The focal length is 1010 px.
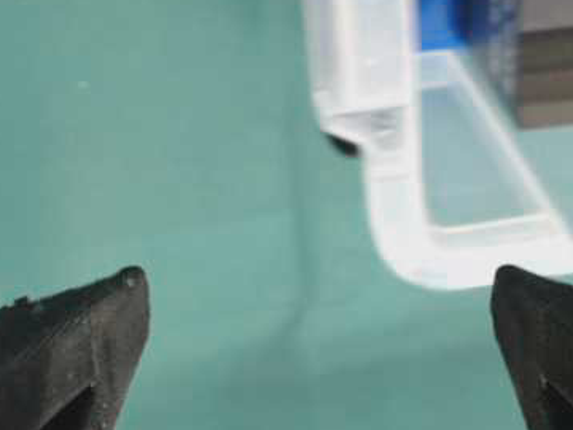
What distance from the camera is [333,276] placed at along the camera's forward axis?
45.7 cm

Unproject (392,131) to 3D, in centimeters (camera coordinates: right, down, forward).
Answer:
(2.7, -2.1, 26.1)

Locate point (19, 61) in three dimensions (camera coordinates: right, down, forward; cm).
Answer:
(-10.4, -6.0, 39.8)

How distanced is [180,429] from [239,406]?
32 mm

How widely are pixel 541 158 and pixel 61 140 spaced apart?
19.8 centimetres

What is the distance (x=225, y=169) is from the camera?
0.43 metres

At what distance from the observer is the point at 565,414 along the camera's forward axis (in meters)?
0.14

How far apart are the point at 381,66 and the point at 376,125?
0.052ft

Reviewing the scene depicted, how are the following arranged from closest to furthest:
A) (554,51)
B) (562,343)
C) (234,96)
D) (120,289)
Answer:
(562,343)
(120,289)
(554,51)
(234,96)

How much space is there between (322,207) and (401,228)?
166 mm

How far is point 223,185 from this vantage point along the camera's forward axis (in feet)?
1.41

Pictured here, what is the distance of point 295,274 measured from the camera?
0.46m

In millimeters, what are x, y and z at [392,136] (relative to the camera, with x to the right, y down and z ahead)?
(27, -20, 261)

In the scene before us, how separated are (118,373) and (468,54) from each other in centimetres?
25.7

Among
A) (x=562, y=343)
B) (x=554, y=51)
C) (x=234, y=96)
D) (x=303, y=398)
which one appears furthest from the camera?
(x=303, y=398)

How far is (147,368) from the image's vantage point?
0.48m

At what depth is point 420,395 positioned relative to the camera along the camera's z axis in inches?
19.47

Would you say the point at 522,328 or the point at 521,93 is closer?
the point at 522,328

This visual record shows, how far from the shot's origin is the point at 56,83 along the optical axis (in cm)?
40.3

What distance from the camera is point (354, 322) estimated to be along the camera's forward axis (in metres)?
0.47

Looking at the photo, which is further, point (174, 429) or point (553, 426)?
point (174, 429)

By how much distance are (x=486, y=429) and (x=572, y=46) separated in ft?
0.85

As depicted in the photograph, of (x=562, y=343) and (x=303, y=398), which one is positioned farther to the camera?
(x=303, y=398)
